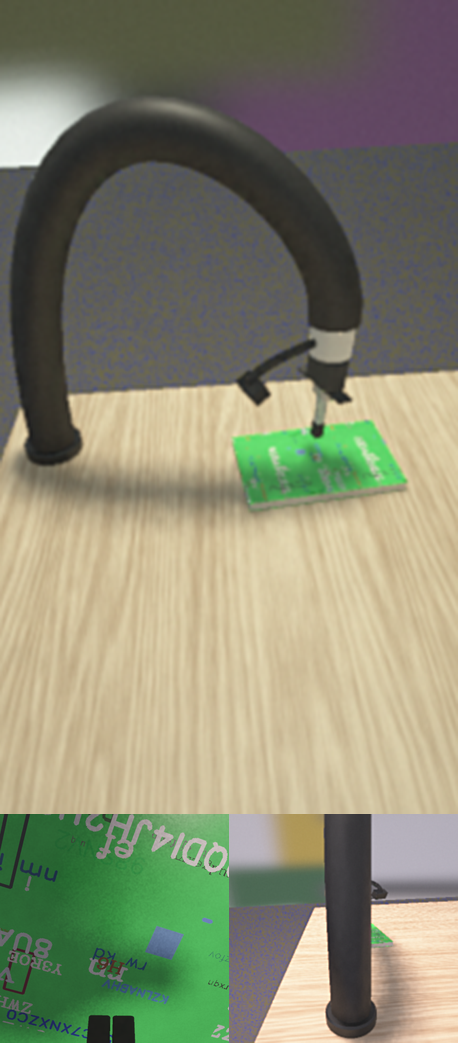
[request] If you measured straight from the book at pixel column 116, row 923 to the spot at pixel column 116, row 881 with a ruler, what would you get?
[reply] It's about 1.8 centimeters.
[request] Could you check which is nearer to the camera, the spot at pixel column 171, row 1037 or the spot at pixel column 150, row 893?
[reply] The spot at pixel column 150, row 893, I think.
[request] I'd like the distance from the camera to the book at pixel column 116, row 923.
[reply] About 16.2 centimeters from the camera.
[request] How far back from the lens is the spot at pixel column 34, row 942?
[reply] Looks like 16.7 centimeters.
[request] Can you tell how far the spot at pixel column 116, row 881 is from the camera?
[reply] Roughly 15.4 centimeters.
[request] Compute the norm of the vector from the spot at pixel column 141, row 842 to the spot at pixel column 108, row 890.
[reply] Close to 2.3 centimeters.
[request] Say the depth of the spot at pixel column 217, row 884.
[reply] The spot at pixel column 217, row 884 sits about 15.4 centimeters away.
